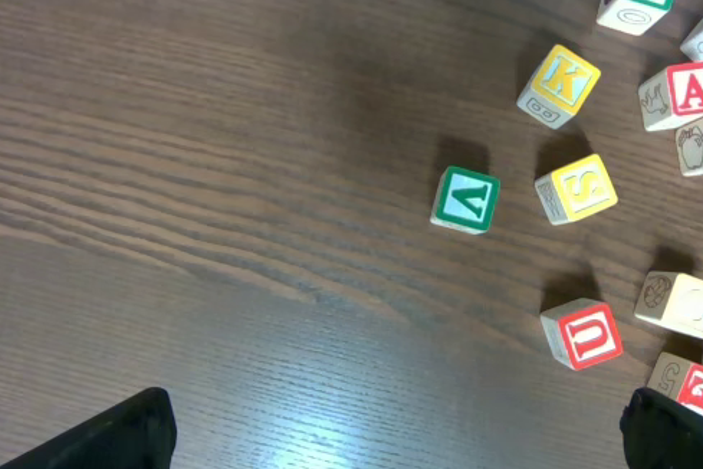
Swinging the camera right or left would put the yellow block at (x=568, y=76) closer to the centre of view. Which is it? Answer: Right.
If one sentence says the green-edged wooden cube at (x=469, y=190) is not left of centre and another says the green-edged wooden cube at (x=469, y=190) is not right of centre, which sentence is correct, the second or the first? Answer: The first.
